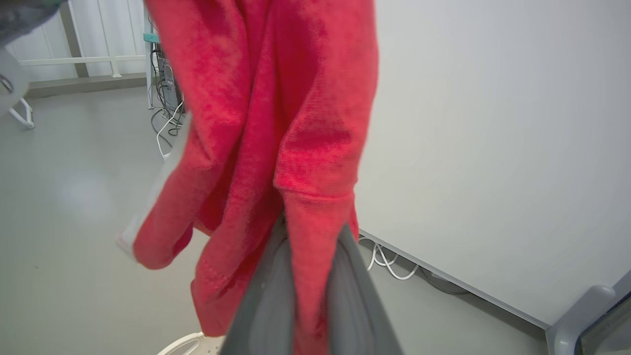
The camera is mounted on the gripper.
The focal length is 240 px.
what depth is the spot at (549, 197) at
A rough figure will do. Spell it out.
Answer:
Forty-five centimetres.
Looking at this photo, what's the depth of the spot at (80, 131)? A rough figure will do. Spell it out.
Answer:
One hundred thirty-five centimetres.
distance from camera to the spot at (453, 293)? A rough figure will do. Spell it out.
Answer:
Sixty-eight centimetres.
